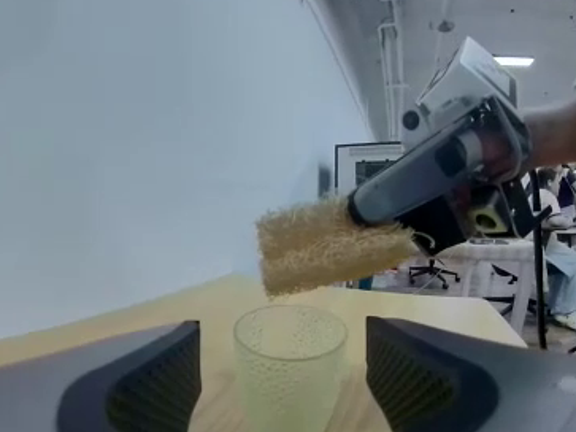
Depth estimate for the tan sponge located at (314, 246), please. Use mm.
134mm
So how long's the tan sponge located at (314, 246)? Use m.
0.085m
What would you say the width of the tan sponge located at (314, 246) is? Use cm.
5.0cm
